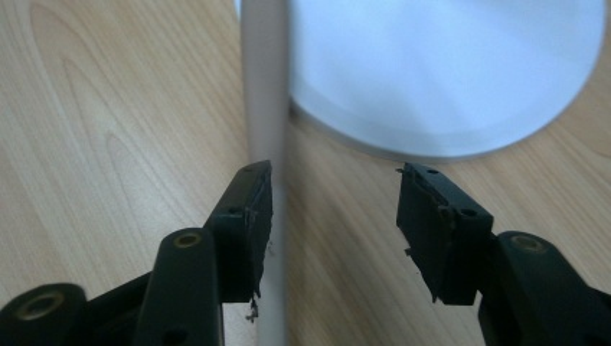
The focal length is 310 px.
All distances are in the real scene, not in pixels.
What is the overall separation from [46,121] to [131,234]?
75 mm

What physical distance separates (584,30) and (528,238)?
0.593ft

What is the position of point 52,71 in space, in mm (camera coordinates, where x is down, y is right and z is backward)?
(-54, -135, -166)

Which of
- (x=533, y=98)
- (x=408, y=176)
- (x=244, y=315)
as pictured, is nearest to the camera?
(x=408, y=176)

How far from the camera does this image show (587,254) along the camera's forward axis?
0.526 feet

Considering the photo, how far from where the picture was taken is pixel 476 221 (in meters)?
0.069

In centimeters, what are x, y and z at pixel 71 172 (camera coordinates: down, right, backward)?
(0.0, -11.7, -15.6)

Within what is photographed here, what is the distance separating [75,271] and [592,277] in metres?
0.255

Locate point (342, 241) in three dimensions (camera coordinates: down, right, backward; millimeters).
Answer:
(34, 18, -156)

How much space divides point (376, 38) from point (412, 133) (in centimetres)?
5.6

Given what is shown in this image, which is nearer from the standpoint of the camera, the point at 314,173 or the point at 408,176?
the point at 408,176

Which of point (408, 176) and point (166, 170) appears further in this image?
point (166, 170)

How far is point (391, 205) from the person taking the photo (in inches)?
6.31

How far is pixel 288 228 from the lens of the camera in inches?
6.14

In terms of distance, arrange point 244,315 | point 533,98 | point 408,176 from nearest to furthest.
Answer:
1. point 408,176
2. point 244,315
3. point 533,98

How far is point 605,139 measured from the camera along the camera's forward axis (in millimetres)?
173

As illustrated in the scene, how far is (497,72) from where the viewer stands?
169 mm

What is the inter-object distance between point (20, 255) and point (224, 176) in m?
0.101

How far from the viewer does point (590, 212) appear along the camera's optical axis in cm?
16.5

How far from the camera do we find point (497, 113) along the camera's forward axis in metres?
0.164

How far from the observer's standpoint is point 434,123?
16.0cm

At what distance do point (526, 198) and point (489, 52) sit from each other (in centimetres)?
8.1
